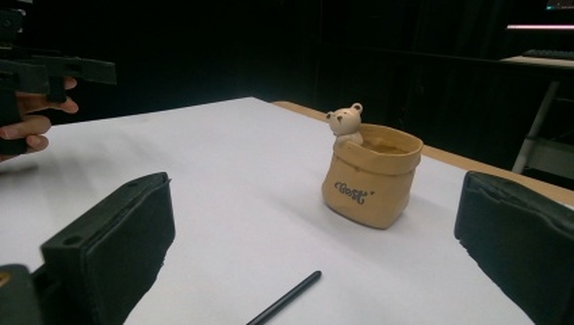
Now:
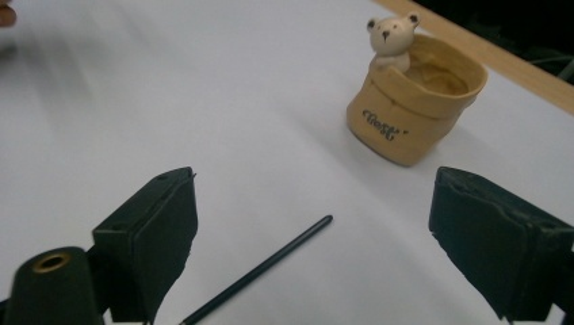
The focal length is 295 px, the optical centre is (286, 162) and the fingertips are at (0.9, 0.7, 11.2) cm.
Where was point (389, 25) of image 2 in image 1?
[340, 112]
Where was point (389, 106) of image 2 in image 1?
[354, 173]
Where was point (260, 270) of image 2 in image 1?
[255, 324]
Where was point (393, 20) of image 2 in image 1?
[343, 110]
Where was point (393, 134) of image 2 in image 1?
[363, 197]
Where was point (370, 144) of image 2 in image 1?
[346, 213]
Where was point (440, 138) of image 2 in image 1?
[404, 199]
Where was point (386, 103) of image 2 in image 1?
[351, 171]
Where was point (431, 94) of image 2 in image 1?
[383, 155]
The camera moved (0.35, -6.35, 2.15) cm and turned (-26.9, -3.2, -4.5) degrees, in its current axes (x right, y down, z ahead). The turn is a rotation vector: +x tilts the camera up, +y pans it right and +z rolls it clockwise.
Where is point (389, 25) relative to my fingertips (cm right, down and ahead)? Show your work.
Match in image 1: (340, 112)
Lens distortion: small
Corrected for the turn = (340, 112) rotated by (26.9, 3.2, 4.5) degrees = (383, -52)
Shift in y = -52 - 25 = -77 px
Pixels from centre = -52 - 162 = -214 px
Depth = (focal length * move down - pixels from centre * move ahead) / shift = (295 * (-6.35) - (-214) * 2.15) / (-77) = (-1873.25 - (-460.1)) / (-77) = -1413.15 / (-77) = 18.4 cm
Right of the camera = (x - centre x) * depth / focal length = (389 - 286) * 18.4 / 295 = 6.4 cm
Down from the camera = (y - centre y) * depth / focal length = (25 - 162) * 18.4 / 295 = -8.5 cm
Offset = (right, down, depth) - fingertips = (6.4, -8.5, 18.4) - (0.9, 0.7, 11.2) = (5.5, -9.2, 7.2) cm
Between the fingers? no
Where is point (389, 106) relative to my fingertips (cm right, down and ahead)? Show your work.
Match in image 1: (354, 173)
Lens distortion: small
Corrected for the turn = (354, 173) rotated by (26.9, 3.2, 4.5) degrees = (384, 32)
Shift in y = 32 - 106 = -74 px
Pixels from centre = 32 - 162 = -130 px
Depth = (focal length * move down - pixels from centre * move ahead) / shift = (295 * (-6.35) - (-130) * 2.15) / (-74) = (-1873.25 - (-279.5)) / (-74) = -1593.75 / (-74) = 21.5 cm
Right of the camera = (x - centre x) * depth / focal length = (389 - 286) * 21.5 / 295 = 7.5 cm
Down from the camera = (y - centre y) * depth / focal length = (106 - 162) * 21.5 / 295 = -4.1 cm
Offset = (right, down, depth) - fingertips = (7.5, -4.1, 21.5) - (0.9, 0.7, 11.2) = (6.6, -4.8, 10.3) cm
Between the fingers? no
